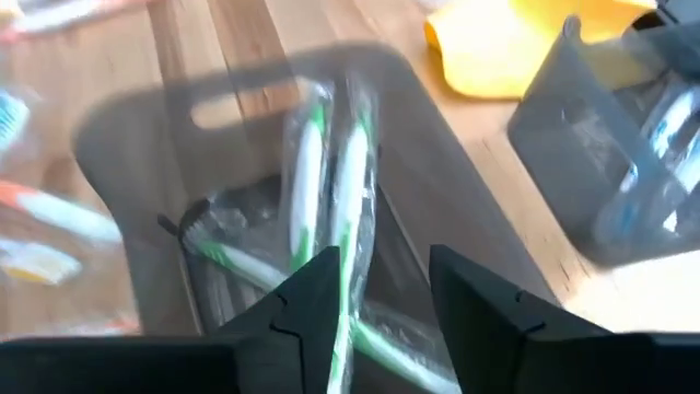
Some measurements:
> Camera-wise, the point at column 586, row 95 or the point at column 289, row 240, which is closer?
the point at column 289, row 240
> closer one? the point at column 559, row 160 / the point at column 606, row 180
the point at column 606, row 180
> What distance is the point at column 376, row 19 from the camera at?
about 29.4 cm
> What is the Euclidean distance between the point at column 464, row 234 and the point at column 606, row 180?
about 9.3 cm
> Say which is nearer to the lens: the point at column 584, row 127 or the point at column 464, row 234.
the point at column 464, row 234
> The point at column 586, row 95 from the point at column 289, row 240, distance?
about 17.1 cm
